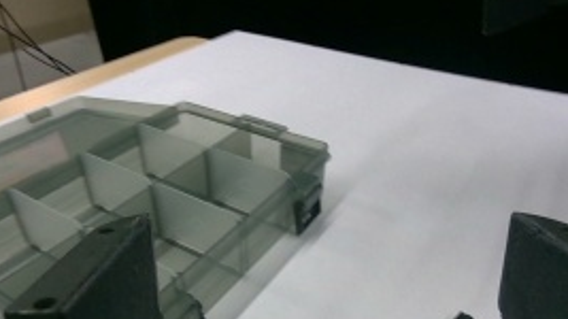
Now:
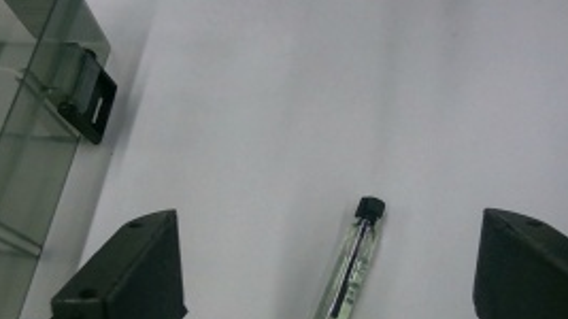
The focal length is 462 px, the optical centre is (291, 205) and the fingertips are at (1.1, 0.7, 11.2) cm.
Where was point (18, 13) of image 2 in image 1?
[282, 161]
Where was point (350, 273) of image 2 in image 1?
out of view
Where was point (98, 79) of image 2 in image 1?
[316, 202]
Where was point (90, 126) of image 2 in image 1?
[301, 222]
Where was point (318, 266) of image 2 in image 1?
out of view
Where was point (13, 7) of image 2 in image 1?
[282, 157]
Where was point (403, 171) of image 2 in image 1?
[492, 312]
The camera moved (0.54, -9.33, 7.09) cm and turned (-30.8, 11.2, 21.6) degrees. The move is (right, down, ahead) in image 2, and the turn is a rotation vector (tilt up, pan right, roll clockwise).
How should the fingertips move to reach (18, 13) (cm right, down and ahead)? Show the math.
In image 1: (282, 161)
Lens distortion: small
Corrected for the turn = (282, 161) rotated by (30.8, -11.2, -21.6) degrees = (102, -104)
Disparity in y = -104 - 13 = -117 px
Pixels from centre = -104 - 205 = -309 px
Depth = (focal length * move down - pixels from centre * move ahead) / disparity = (462 * (-9.33) - (-309) * 7.09) / (-117) = (-4310.46 - (-2190.81)) / (-117) = -2119.65 / (-117) = 18.1 cm
Right of the camera = (x - centre x) * depth / focal length = (18 - 291) * 18.1 / 462 = -10.7 cm
Down from the camera = (y - centre y) * depth / focal length = (13 - 205) * 18.1 / 462 = -7.5 cm
From the fingertips = (right, down, depth) - fingertips = (-10.7, -7.5, 18.1) - (1.1, 0.7, 11.2) = (-11.8, -8.2, 6.9) cm
Is that point where the fingertips would close? no
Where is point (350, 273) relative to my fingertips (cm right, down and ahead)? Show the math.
In image 1: out of view, so can't triangulate
Depth by eye ~ 15.1 cm
Right of the camera = (x - centre x) * depth / focal length = (350 - 291) * 15.1 / 462 = 1.9 cm
Down from the camera = (y - centre y) * depth / focal length = (273 - 205) * 15.1 / 462 = 2.2 cm
From the fingertips = (right, down, depth) - fingertips = (1.9, 2.2, 15.1) - (1.1, 0.7, 11.2) = (0.8, 1.5, 3.9) cm
Is that point where the fingertips would close? no
